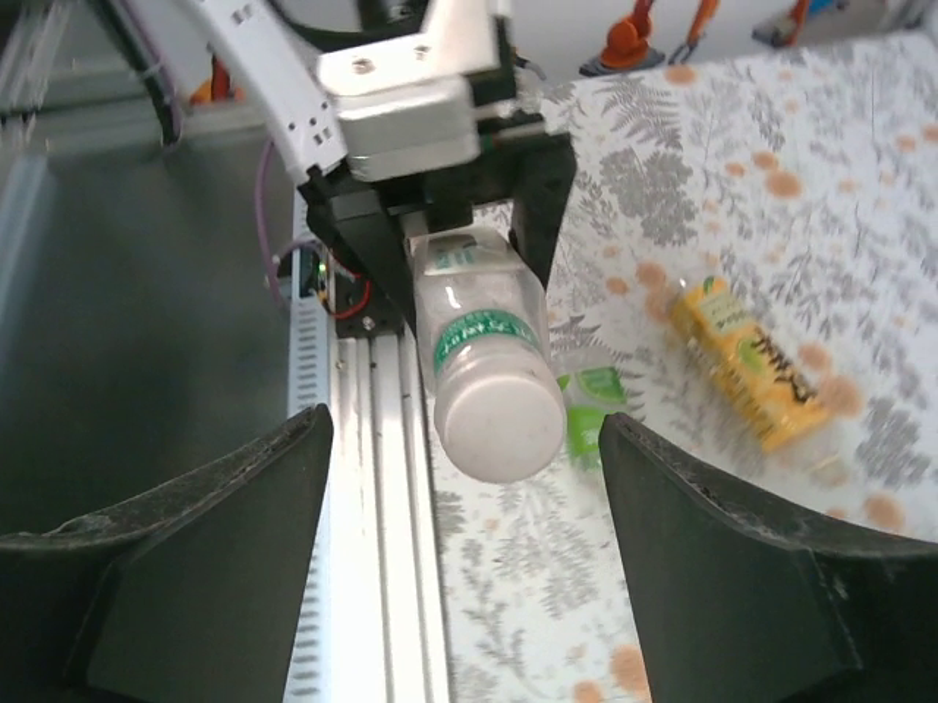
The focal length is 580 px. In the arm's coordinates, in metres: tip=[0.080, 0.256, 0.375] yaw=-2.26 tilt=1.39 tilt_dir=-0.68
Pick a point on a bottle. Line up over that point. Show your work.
Bottle: pixel (500, 418)
Spot straight below the gripper: (471, 456)
Offset right in the image ≈ 0.009 m
Offset up in the image ≈ 0.010 m
Image right, in the arm's axes = (cos(yaw), sin(yaw)) = (cos(-2.26), sin(-2.26)) = (-0.636, -0.772)
Image up, in the arm's axes = (-sin(yaw), cos(yaw)) = (0.772, -0.636)
Move = offset right * image right + offset up * image up = 0.009 * (-0.636, -0.772) + 0.010 * (0.772, -0.636) = (0.002, -0.013) m
New position = tip + move = (0.080, 0.256) + (0.002, -0.013) = (0.082, 0.243) m
Distance to move = sqrt(0.002^2 + (-0.013)^2) = 0.013 m
Lined up before the move (within 0.02 m)? 0.013 < 0.02, so yes
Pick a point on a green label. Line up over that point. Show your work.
Green label: pixel (484, 322)
Spot straight below the gripper: (471, 456)
Offset right in the image ≈ 0.003 m
Offset up in the image ≈ 0.053 m
Image right, in the arm's axes = (cos(yaw), sin(yaw)) = (cos(-2.26), sin(-2.26)) = (-0.636, -0.772)
Image up, in the arm's axes = (-sin(yaw), cos(yaw)) = (0.772, -0.636)
Move = offset right * image right + offset up * image up = 0.003 * (-0.636, -0.772) + 0.053 * (0.772, -0.636) = (0.039, -0.036) m
New position = tip + move = (0.080, 0.256) + (0.039, -0.036) = (0.119, 0.220) m
Distance to move = sqrt(0.039^2 + (-0.036)^2) = 0.053 m
Lined up before the move (within 0.02 m)? 0.053 >= 0.02, so no
